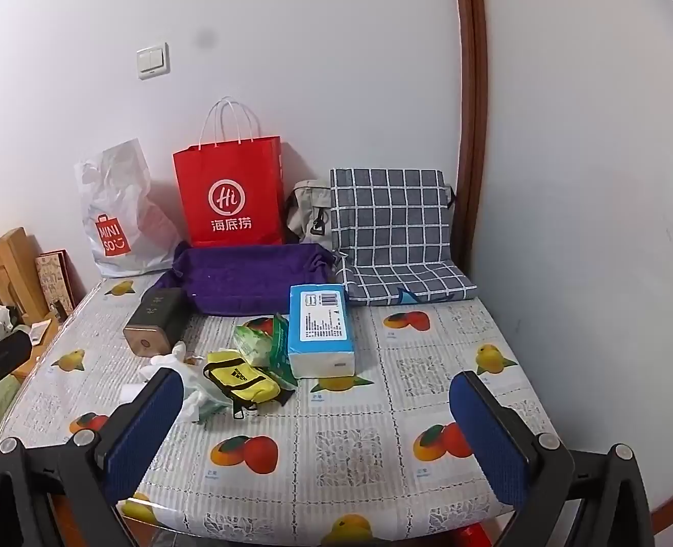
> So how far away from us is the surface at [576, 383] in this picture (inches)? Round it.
17
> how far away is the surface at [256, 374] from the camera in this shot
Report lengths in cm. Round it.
41
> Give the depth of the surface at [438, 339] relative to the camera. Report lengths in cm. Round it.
50
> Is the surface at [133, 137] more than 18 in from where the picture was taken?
yes
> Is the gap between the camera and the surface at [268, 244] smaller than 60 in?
yes
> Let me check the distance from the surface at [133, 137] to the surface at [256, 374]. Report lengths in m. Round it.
0.70
